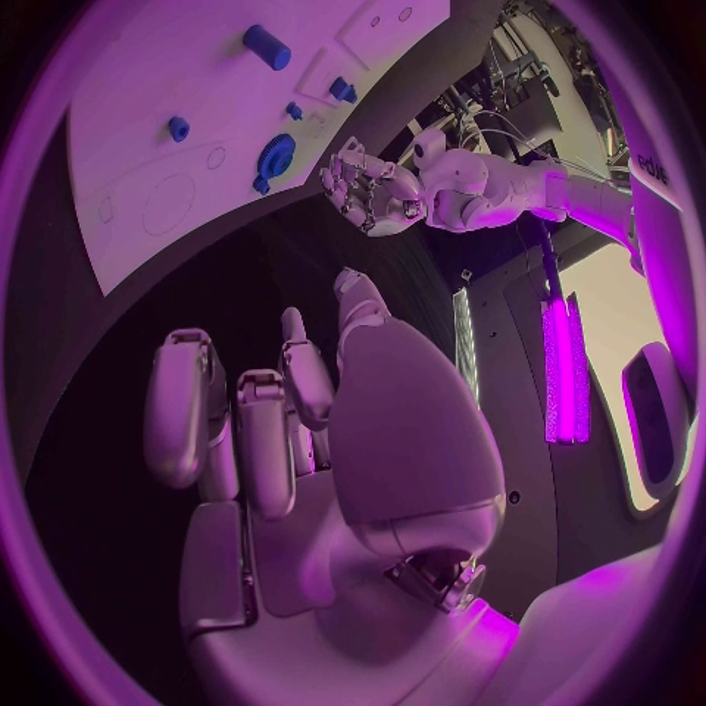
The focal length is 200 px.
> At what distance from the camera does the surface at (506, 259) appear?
Depth: 237.6 cm.
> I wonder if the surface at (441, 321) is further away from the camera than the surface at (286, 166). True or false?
true
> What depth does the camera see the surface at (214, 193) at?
Roughly 18.1 cm from the viewpoint.
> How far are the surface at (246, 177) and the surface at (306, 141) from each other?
Close to 11.8 cm.
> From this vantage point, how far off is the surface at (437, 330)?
Depth: 202.8 cm.
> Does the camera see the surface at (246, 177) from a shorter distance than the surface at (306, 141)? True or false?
true
